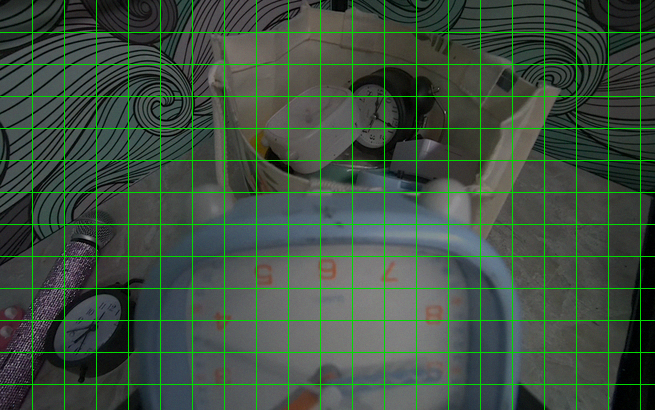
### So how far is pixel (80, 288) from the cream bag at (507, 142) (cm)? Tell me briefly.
Around 51.3 cm.

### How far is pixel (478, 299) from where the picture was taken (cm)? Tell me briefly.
Estimated at 6.3 cm.

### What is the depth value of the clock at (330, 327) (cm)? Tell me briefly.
I'd say 6.4 cm.

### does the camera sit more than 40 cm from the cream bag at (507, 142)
No.

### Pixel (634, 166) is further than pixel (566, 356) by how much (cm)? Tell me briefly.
18.0 cm behind.

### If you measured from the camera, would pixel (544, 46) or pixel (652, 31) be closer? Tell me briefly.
Pixel (652, 31), it seems.

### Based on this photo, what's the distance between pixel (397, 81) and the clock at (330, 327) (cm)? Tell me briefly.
Looks like 28.4 cm.

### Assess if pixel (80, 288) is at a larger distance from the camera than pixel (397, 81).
Yes.

